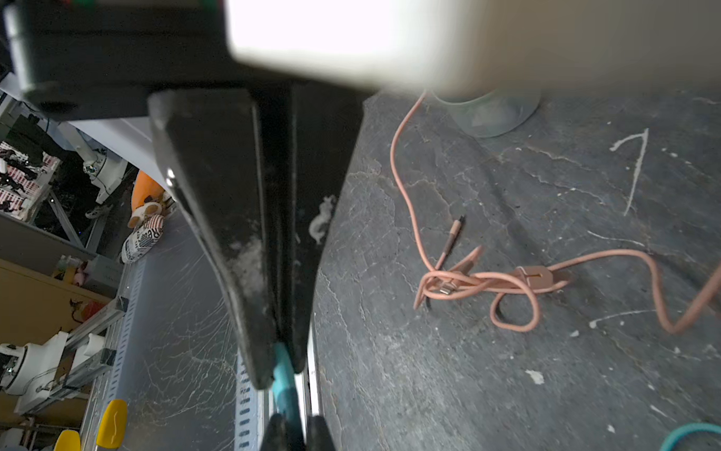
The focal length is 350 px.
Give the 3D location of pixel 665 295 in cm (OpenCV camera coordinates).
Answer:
(19.1, 4.2, 26.1)

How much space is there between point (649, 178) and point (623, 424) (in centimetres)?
16.1

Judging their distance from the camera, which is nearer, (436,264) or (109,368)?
(436,264)

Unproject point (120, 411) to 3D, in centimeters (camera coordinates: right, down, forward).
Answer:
(-39.8, 28.9, 52.7)

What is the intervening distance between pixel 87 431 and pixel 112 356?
127mm

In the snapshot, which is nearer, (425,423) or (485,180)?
(425,423)

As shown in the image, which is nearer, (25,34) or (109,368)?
(25,34)

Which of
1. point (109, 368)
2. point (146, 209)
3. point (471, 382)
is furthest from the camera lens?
point (146, 209)

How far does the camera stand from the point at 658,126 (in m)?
0.308

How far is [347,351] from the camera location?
36.9cm

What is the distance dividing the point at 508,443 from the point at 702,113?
0.851 ft

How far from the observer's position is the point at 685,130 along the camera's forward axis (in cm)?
29.7

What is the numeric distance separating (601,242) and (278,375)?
10.89 inches

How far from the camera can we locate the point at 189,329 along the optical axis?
544 mm

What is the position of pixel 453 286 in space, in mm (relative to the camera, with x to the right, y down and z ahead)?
(79, 51, 334)

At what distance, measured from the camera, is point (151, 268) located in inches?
28.70

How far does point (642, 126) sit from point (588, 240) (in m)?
0.095

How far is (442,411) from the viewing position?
298mm

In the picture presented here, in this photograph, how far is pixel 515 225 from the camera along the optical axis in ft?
1.091

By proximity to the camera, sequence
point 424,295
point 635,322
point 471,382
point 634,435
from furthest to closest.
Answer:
point 424,295 > point 471,382 > point 635,322 > point 634,435

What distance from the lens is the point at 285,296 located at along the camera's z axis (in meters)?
0.103

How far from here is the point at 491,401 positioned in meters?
0.284

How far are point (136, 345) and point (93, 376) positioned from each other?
0.471ft
